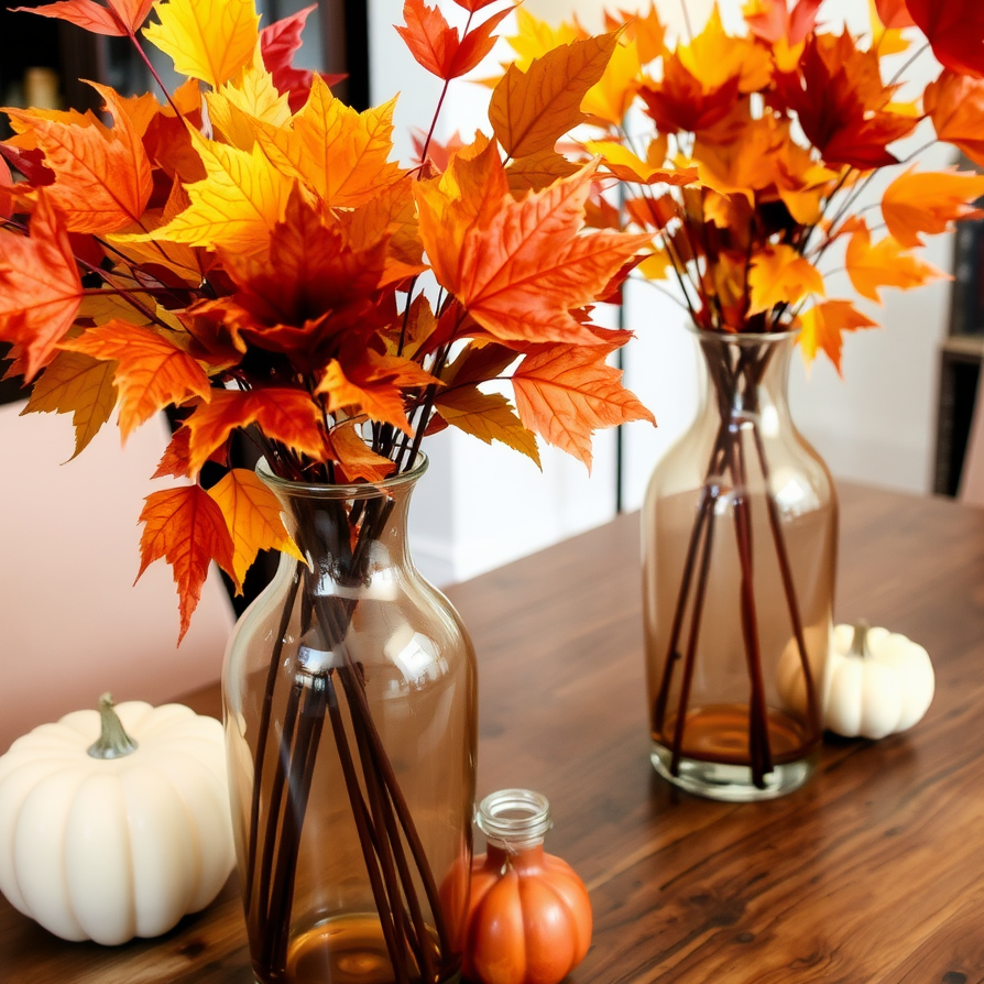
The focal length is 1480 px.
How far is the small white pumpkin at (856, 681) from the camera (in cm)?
105.7
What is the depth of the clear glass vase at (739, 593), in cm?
97.9
